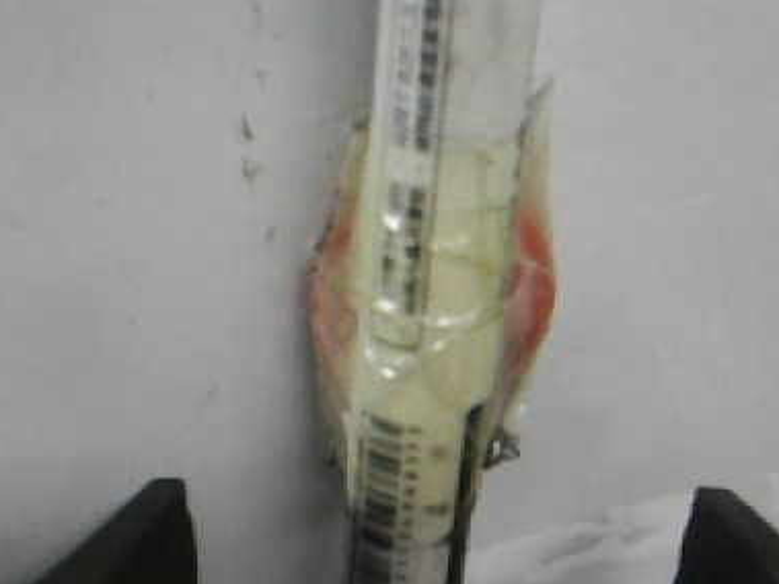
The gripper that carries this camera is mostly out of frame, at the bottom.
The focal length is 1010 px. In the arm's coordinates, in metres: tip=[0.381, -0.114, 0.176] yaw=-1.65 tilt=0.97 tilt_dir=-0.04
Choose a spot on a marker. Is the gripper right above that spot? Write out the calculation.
Marker: at (430, 303)
Where the gripper would land: (435, 556)
Offset right in the picture ≈ 0.000 m
Offset up in the picture ≈ 0.016 m
Picture right, in the arm's axes = (cos(yaw), sin(yaw)) = (cos(-1.65), sin(-1.65)) = (-0.079, -0.997)
Picture up, in the arm's axes = (-sin(yaw), cos(yaw)) = (0.997, -0.079)
Move = offset right × picture right + offset up × picture up = 0.000 × (-0.079, -0.997) + 0.016 × (0.997, -0.079) = (0.016, -0.001) m
Target = tip + move = (0.381, -0.114) + (0.016, -0.001) = (0.397, -0.115) m
Length of the move = √(0.016² + (-0.001)²) = 0.016 m
Lined up (within 0.02 m)? 0.016 < 0.02, so yes
